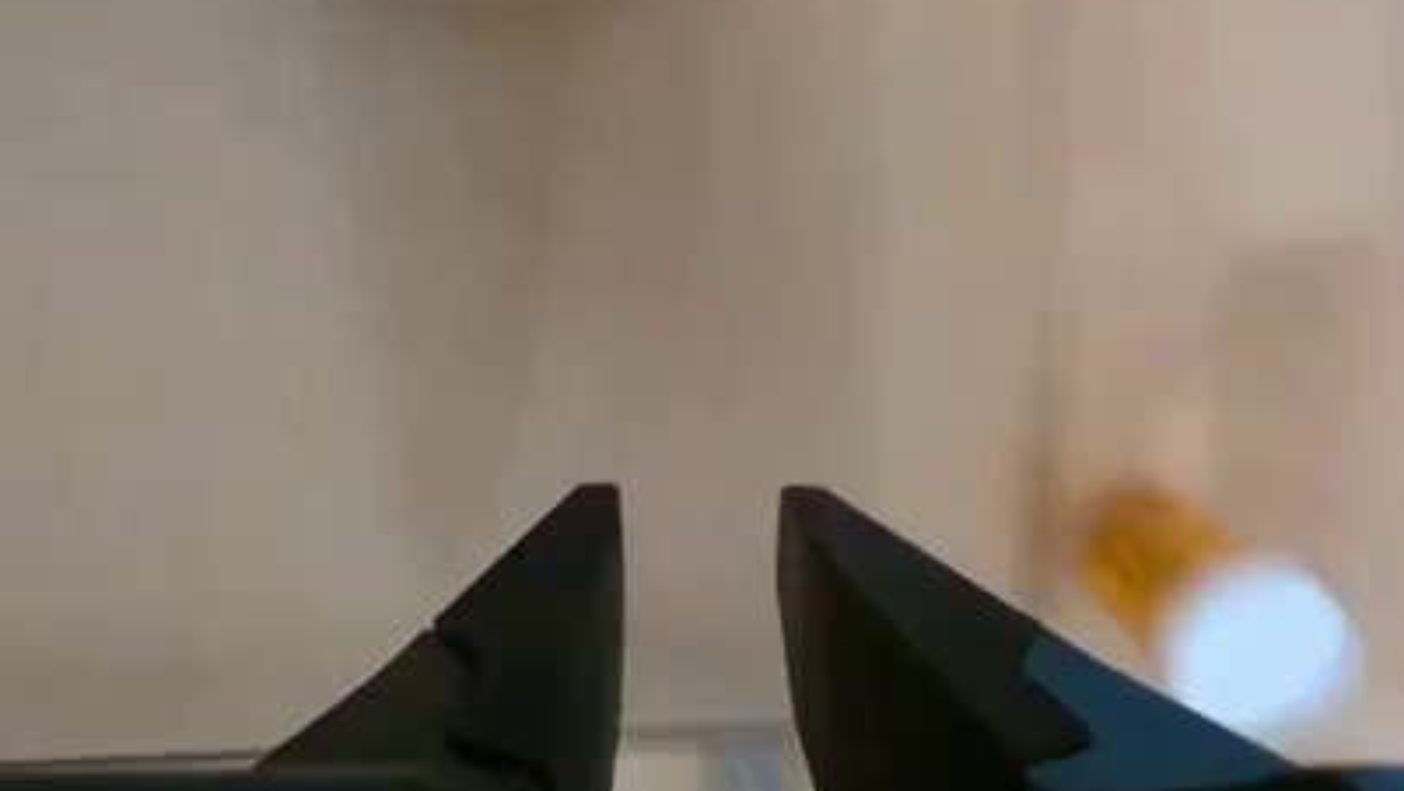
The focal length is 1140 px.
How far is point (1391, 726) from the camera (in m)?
0.357
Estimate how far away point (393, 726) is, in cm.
6.2
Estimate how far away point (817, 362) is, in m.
0.327
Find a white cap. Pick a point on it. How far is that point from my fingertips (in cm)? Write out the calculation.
Where the fingertips would meet: at (715, 526), depth ≈ 10.9 cm
White cap: at (1255, 635), depth ≈ 27.6 cm
Forward = object depth - fingertip depth = 27.6 - 10.9 = 16.7 cm
Right of the fingertips ≈ 14.9 cm
Down from the fingertips ≈ 5.6 cm
Distance = √(forward² + right² + down²) = √(16.7² + 14.9² + 5.6²) = 23.1 cm
